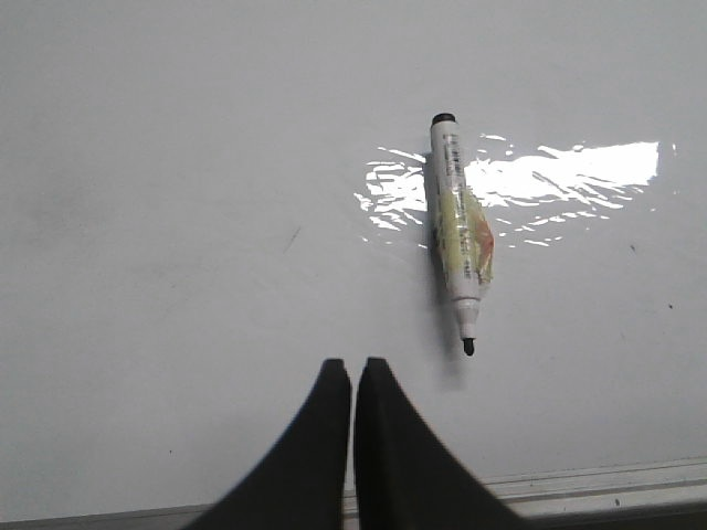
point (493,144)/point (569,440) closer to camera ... point (569,440)
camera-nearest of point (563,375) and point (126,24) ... point (563,375)
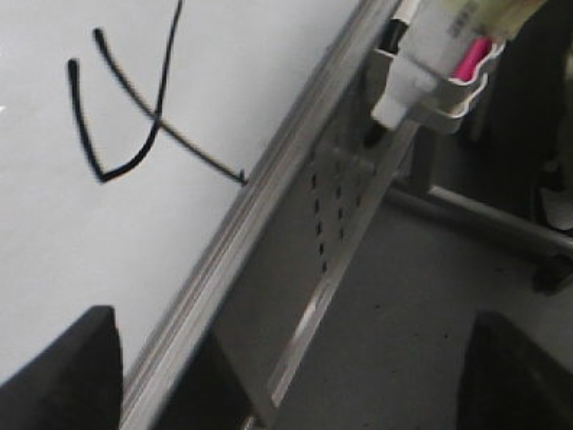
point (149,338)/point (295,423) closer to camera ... point (149,338)
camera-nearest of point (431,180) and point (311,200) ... point (311,200)
